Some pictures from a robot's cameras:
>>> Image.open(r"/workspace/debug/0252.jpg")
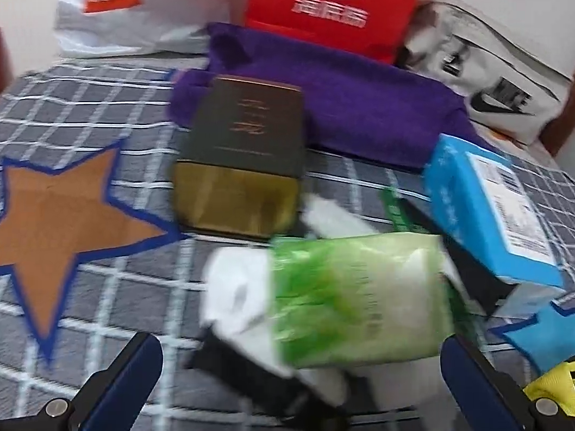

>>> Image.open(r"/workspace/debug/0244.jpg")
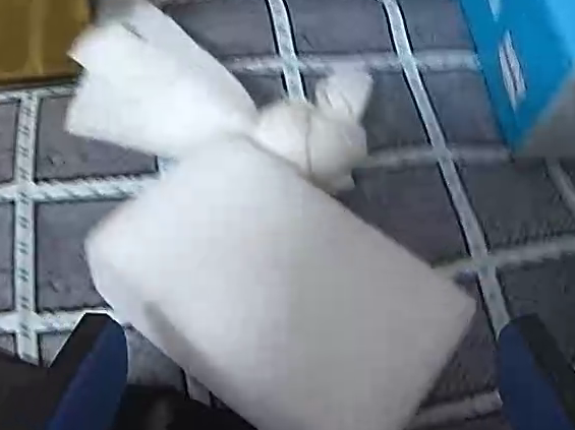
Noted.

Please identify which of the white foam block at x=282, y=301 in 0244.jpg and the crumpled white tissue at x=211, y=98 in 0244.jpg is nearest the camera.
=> The white foam block
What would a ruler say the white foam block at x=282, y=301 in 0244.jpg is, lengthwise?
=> 0.078 meters
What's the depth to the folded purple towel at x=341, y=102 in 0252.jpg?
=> 0.374 meters
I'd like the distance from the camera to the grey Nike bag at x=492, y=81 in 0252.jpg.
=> 0.420 meters
